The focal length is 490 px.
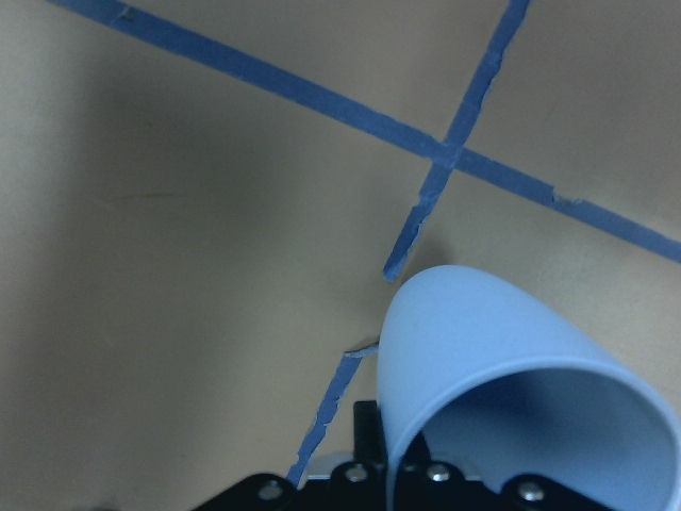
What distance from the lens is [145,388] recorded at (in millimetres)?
237

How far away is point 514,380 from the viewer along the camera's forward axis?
202 mm

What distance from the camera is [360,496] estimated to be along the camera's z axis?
0.105m

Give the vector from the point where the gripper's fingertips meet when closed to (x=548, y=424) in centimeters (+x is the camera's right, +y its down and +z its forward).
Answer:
(6.2, 0.3, 1.8)

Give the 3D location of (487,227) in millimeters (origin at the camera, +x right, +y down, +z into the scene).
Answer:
(67, -14, 230)

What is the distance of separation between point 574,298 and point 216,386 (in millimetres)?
184

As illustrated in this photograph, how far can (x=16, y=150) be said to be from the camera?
7.65 inches

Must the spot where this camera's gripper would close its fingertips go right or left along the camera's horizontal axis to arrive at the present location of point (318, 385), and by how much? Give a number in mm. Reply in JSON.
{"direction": "left", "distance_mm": 25}

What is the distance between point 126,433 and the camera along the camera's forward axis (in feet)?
0.801

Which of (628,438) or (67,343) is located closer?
(628,438)

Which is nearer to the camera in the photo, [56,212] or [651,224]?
[56,212]

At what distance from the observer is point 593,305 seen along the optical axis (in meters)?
0.252

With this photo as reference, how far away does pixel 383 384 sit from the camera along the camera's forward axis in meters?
0.162

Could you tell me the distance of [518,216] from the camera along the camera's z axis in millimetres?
230

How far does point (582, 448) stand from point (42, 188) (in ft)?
0.736

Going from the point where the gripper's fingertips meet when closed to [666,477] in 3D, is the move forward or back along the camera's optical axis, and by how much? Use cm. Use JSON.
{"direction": "back", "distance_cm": 2.5}

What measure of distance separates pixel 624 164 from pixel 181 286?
0.691 feet

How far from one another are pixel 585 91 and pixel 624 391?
0.439 ft

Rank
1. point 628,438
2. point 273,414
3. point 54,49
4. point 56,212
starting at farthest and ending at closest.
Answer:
1. point 273,414
2. point 56,212
3. point 54,49
4. point 628,438

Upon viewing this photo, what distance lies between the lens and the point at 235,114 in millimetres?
200

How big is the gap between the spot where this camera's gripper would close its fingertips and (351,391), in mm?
92

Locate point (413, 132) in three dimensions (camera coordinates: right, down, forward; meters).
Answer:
(0.030, -0.053, 0.211)

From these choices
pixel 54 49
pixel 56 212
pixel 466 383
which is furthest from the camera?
pixel 56 212

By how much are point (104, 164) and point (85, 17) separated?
0.054 m

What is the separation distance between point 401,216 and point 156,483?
18.7 centimetres

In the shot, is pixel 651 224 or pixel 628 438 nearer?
pixel 628 438

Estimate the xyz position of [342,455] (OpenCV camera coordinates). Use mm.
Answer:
(-1, 105, 262)
